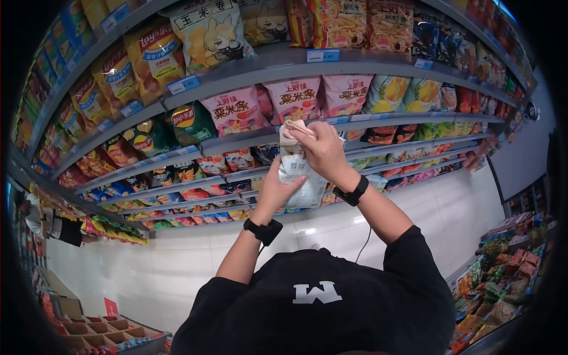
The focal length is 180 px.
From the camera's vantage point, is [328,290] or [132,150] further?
[132,150]

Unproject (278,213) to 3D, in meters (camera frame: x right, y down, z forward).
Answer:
(-0.038, 0.290, 1.375)

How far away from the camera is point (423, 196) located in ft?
5.029

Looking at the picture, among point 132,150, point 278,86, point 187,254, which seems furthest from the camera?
point 187,254

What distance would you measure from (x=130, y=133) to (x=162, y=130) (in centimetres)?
12.3

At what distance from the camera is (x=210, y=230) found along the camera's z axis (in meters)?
1.461

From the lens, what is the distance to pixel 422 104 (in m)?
0.482

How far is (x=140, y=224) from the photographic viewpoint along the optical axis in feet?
4.453

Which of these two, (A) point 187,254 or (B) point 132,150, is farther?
(A) point 187,254

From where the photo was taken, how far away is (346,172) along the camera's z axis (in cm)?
36.5

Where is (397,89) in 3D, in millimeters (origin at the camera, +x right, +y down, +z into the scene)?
(361, -276, 446)

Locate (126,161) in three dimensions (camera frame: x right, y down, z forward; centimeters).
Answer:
(-61.5, -5.8, 50.8)

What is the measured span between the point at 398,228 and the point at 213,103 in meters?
0.551

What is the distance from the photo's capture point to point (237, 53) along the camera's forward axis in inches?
12.70

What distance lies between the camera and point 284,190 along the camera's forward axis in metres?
0.425

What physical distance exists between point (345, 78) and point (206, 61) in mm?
346

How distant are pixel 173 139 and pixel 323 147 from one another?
53.5 centimetres

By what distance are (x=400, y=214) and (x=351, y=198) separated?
12.8 centimetres

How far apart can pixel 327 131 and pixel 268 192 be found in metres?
0.190

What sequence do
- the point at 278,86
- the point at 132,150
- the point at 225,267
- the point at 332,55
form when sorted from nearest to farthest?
the point at 332,55 < the point at 225,267 < the point at 278,86 < the point at 132,150

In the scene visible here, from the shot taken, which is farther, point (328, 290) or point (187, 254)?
point (187, 254)

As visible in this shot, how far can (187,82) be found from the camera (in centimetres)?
33.8

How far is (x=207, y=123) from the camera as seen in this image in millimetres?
542
